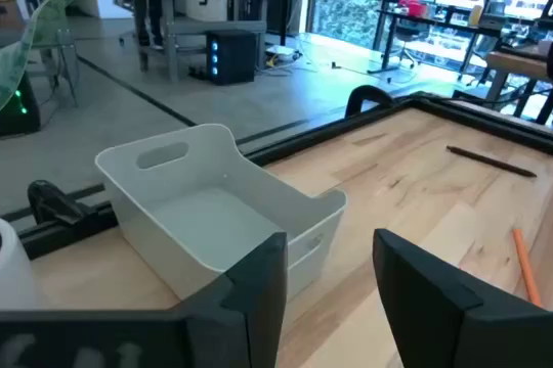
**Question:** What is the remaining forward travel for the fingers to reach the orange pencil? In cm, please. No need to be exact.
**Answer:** 23 centimetres

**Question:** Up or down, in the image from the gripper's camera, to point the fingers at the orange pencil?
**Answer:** Down

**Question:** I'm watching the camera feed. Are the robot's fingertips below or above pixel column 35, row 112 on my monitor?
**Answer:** Below

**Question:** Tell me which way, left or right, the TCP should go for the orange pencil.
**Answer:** Right

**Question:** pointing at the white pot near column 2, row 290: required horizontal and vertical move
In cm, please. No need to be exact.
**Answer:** Left by 18 centimetres and down by 6 centimetres

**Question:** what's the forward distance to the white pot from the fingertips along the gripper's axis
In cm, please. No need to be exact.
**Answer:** 6 centimetres

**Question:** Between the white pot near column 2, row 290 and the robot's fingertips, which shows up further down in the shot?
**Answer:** The white pot near column 2, row 290

